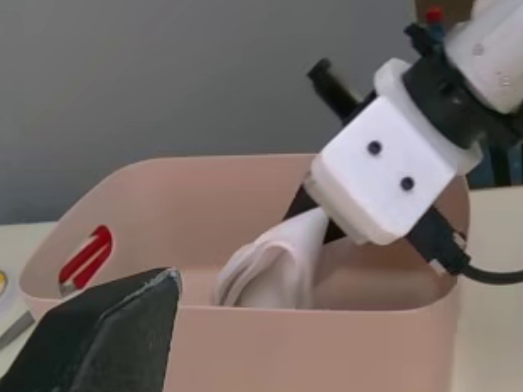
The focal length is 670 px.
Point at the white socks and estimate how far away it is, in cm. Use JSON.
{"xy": [262, 277], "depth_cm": 36.0}
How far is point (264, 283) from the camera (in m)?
0.36
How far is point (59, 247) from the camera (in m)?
0.42
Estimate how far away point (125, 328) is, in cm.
7.8
